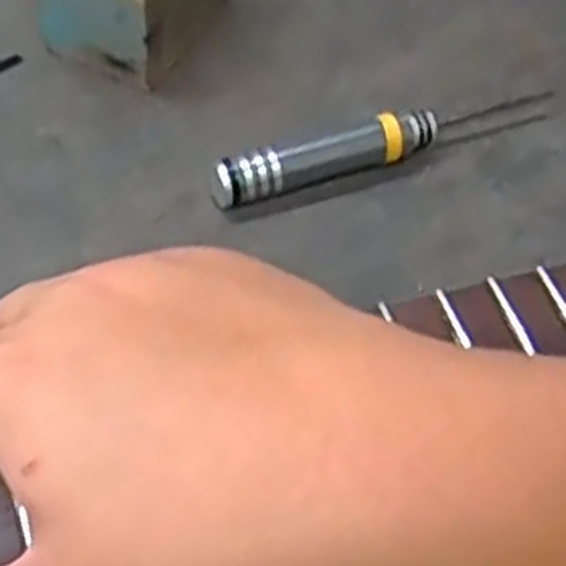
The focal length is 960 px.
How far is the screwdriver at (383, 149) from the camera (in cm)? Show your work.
Opposite edges: (212, 190), (552, 92)
Actual span across the view ≈ 13.6 cm
Apparent span = √((552 - 212)² + (190 - 92)²) = 354 px
Depth = focal length · actual span / apparent span = 960 · 13.6 / 354 = 36.9 cm
